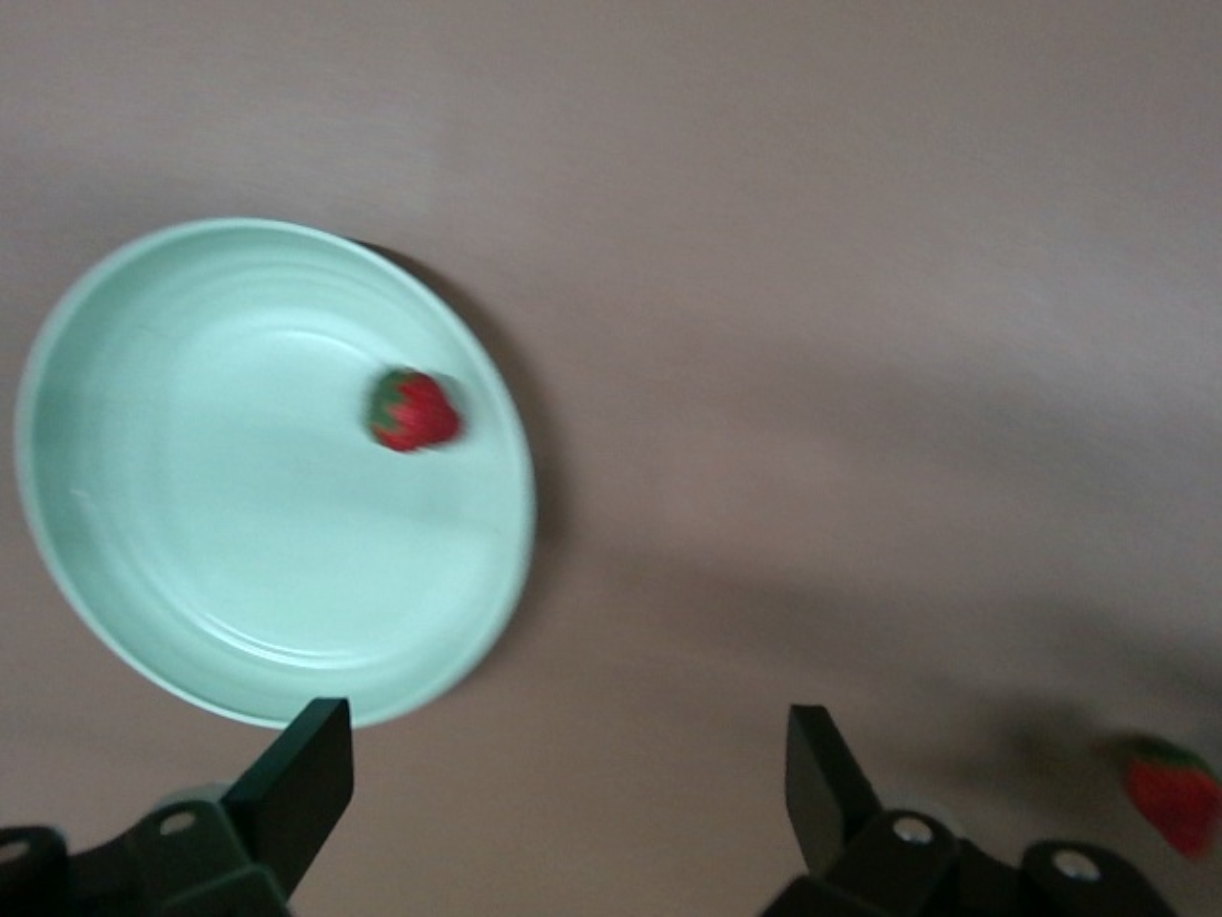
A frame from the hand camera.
width of the strawberry = 0.030 metres
more distant of the mint-green plate / the strawberry = The mint-green plate
